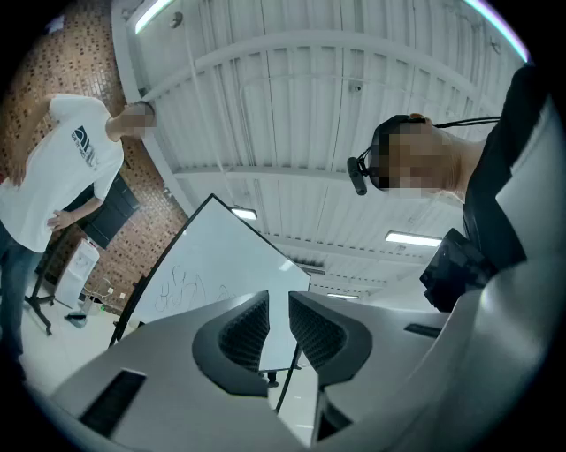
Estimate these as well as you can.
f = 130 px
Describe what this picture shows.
A fisheye view looking up past a gripper's black ridged fingers shows two people with blurred faces, a whiteboard with writing on it, and a white ceiling with lights.
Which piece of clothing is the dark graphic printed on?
A white T-shirt
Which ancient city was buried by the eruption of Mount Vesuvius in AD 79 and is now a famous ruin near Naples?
Pompeii
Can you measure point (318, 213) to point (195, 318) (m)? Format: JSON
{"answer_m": 2.34}
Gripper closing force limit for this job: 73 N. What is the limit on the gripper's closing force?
73 N
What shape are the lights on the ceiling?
They are long and narrow, like straight bars.
